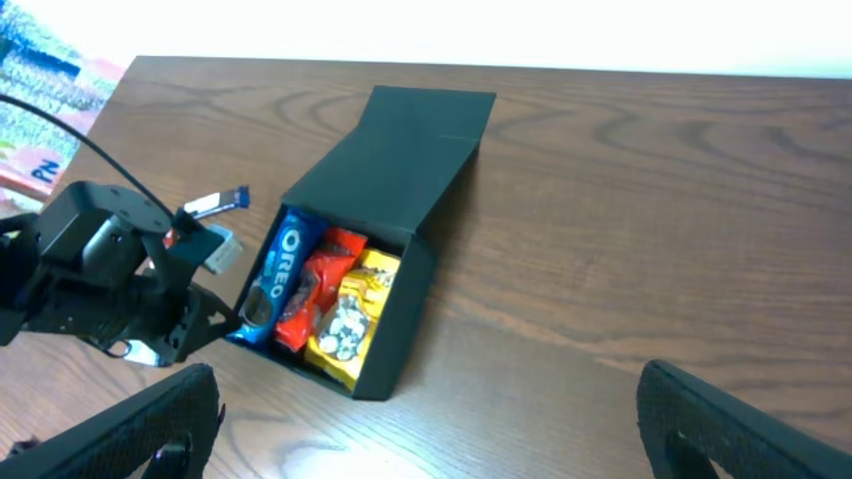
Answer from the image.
In the approach direction, what's the distance between the fingertips and the small packet located at x=338, y=346? No need to be exact.
=> 12 inches
Which way should the end effector shift to line up with the small packet located at x=338, y=346, left or right?
=> left
